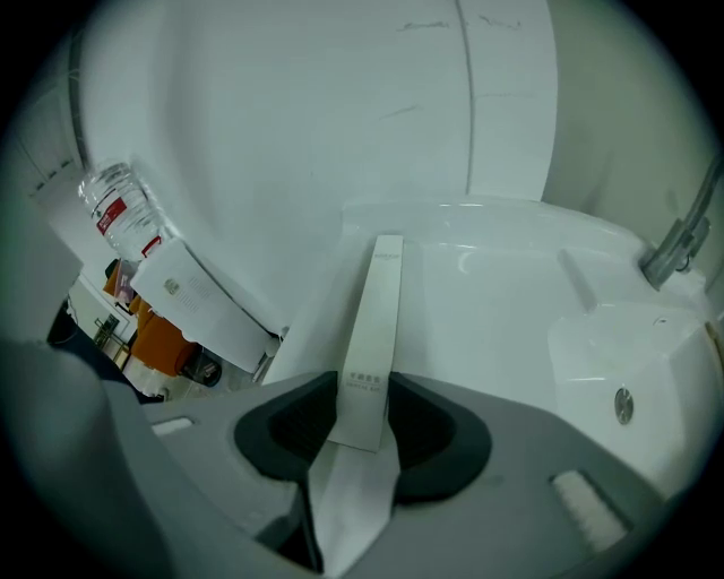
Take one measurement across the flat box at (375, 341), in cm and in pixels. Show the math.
Real size ≈ 3.2 cm
Endpoints: (351, 337), (394, 345)
Size in the image = sqrt((394 - 351)^2 + (345 - 337)^2) = 44 px
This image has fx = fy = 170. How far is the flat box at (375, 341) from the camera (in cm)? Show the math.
Distance from the camera = focal length * real size / size in the image = 170 * 3.2 / 44 = 12.4 cm
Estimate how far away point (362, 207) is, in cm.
21.0
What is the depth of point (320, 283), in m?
0.164
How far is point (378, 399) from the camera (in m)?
0.100
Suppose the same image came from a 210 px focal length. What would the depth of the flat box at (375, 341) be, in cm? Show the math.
Distance from the camera = focal length * real size / size in the image = 210 * 3.2 / 44 = 15.3 cm
